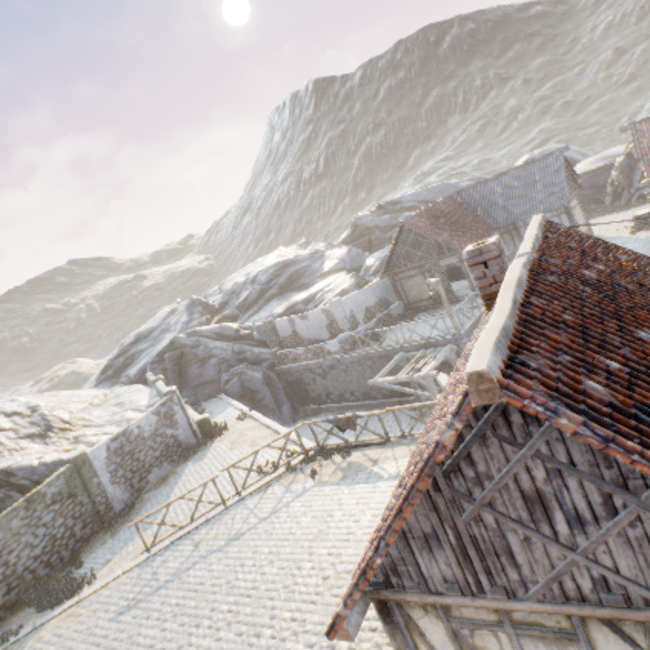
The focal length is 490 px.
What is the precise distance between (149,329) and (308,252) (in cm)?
1695

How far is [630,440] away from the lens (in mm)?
4407

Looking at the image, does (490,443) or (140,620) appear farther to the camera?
(140,620)

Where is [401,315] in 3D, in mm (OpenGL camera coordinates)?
(4866, 732, -33398)

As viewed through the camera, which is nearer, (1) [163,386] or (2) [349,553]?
(2) [349,553]

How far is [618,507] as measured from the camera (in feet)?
16.9

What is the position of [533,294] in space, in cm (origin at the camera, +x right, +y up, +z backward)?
(263, 43, -667)

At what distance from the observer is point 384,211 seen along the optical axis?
172ft

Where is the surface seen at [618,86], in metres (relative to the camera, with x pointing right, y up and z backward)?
(44.08, 36.54, -77.92)

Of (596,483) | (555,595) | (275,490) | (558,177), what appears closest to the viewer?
(596,483)

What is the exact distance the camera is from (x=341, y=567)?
41.4 feet

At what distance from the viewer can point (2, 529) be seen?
17.0 metres

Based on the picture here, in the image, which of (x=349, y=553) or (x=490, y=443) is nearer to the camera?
(x=490, y=443)

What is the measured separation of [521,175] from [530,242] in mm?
26828

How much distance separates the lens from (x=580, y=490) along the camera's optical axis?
5.26 meters

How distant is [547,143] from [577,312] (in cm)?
7582

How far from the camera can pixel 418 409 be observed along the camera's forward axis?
2714cm

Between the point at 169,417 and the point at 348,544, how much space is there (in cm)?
1378

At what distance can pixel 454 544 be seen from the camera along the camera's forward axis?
20.1 ft

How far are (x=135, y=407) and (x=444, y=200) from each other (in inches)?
975

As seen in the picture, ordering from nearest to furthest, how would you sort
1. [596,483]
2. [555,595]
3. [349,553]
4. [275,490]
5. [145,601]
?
[596,483] → [555,595] → [349,553] → [145,601] → [275,490]

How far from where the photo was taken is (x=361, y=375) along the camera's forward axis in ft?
98.9

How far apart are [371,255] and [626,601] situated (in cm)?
4226
